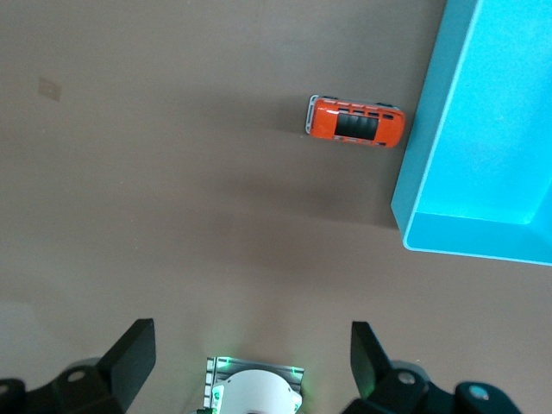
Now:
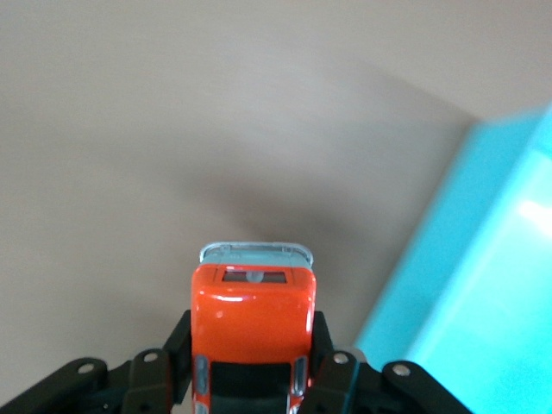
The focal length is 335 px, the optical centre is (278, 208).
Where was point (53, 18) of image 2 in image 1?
[132, 17]
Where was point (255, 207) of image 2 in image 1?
[300, 101]
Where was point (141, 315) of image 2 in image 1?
[247, 198]
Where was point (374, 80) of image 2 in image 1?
out of view
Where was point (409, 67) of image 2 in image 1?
out of view
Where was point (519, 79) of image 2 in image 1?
out of view
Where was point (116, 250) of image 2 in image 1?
[220, 160]
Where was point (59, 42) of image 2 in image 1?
[141, 33]
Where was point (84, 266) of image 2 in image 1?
[203, 177]
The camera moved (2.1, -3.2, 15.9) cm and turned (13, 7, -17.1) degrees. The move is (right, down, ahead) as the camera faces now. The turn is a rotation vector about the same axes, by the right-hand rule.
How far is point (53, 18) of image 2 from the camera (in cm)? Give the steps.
Match in image 1: (132, 17)
Lens distortion: small
Without the rotation = (132, 17) rotated by (-13, -7, 17.1) degrees = (150, 63)
Disparity in x = 150 − 53 = 97 px
Pixels from centre = 150 − 278 = -128 px
Depth = (focal length × move right − pixels from centre × move ahead) ÷ disparity = (335 × 2.1 − (-128) × 15.9) ÷ 97 = (703.5 − (-2035.2)) ÷ 97 = 2738.7 ÷ 97 = 28.2 cm
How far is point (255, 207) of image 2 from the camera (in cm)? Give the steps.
Match in image 1: (300, 101)
Lens distortion: small
Without the rotation = (300, 101) rotated by (-13, -7, 17.1) degrees = (277, 184)
Disparity in y = 184 − 207 = -23 px
Pixels from centre = 184 − 208 = -24 px
Depth = (focal length × move down − pixels from centre × move ahead) ÷ disparity = (335 × (-3.2) − (-24) × 15.9) ÷ (-23) = (-1072 − (-381.6)) ÷ (-23) = -690.4 ÷ (-23) = 30.0 cm
